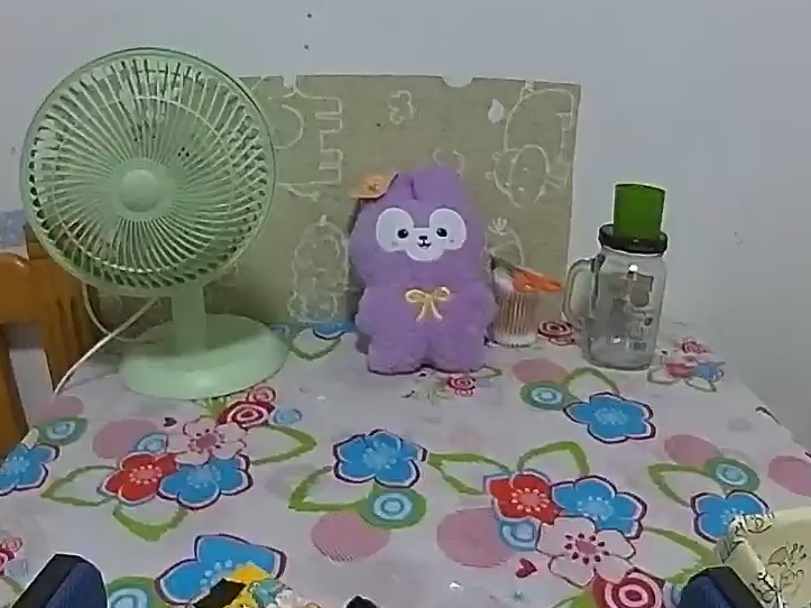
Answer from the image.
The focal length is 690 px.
> If the green fan is going to bump into the purple plush by moving sideways, it has to move which way in the picture, right or left?
right
> In a y-up frame laid over the photo, is the y component of the offset vector from the purple plush toward the green fan negative or positive?
positive
> Turning the image 90 degrees counterclockwise, in which half would the green fan land, bottom or top?
bottom
> Suppose you tipped the photo onto its side so its top edge faced right. Which of the purple plush or the green fan would sit nearer the right edge?
the green fan
